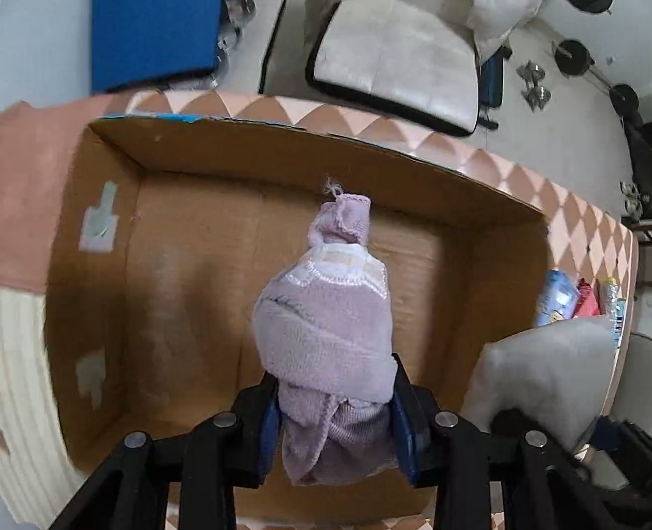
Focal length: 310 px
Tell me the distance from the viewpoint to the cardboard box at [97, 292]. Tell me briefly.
Depth: 20 cm.
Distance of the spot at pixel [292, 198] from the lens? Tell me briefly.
I'd say 26 cm.
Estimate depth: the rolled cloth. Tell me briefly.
8 cm, roughly.
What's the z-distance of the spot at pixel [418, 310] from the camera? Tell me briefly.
Depth: 29 cm.
